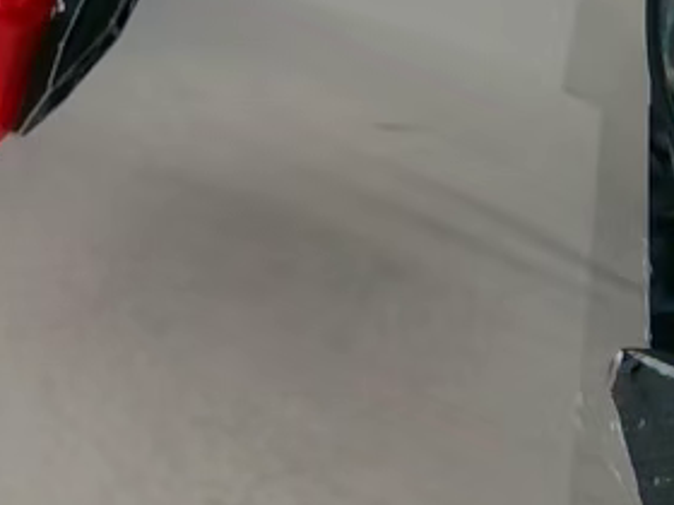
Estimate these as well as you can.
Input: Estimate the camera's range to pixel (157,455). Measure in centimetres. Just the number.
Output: 23.1
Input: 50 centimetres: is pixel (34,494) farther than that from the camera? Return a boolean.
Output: False
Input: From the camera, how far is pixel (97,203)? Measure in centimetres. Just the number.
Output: 30.6
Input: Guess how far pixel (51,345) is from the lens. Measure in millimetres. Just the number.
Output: 251
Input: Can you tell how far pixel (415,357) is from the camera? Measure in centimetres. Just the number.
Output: 29.0
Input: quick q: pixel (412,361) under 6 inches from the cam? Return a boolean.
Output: False
